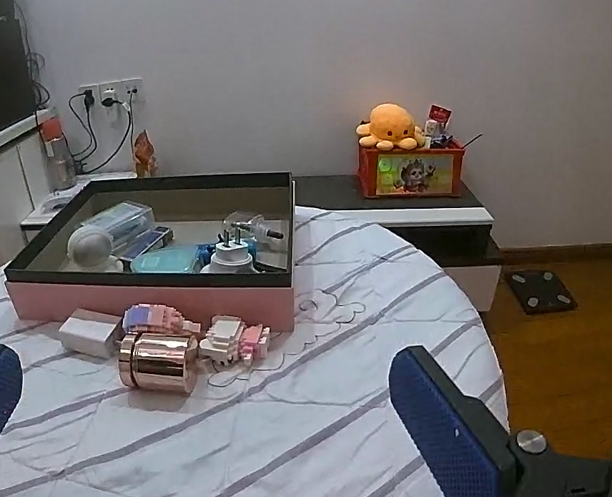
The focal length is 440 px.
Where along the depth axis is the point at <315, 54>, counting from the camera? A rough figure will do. About 1.36 m
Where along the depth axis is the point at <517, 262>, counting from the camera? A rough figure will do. About 1.75 m
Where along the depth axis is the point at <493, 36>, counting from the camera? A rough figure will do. About 1.34 m
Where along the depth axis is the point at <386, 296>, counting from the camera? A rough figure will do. About 0.42 m
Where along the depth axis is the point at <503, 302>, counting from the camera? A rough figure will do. About 1.54 m
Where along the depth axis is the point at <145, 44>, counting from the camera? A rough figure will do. About 1.30 m
